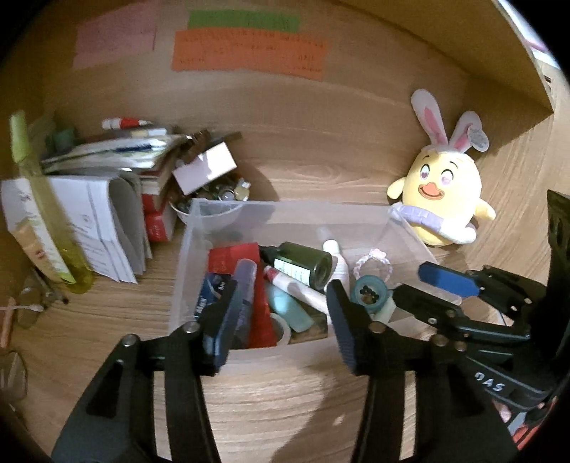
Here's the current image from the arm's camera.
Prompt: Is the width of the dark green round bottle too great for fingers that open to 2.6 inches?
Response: No.

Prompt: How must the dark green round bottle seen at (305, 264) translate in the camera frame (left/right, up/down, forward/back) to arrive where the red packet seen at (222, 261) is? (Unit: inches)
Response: left 3.3, up 0.0 and forward 0.4

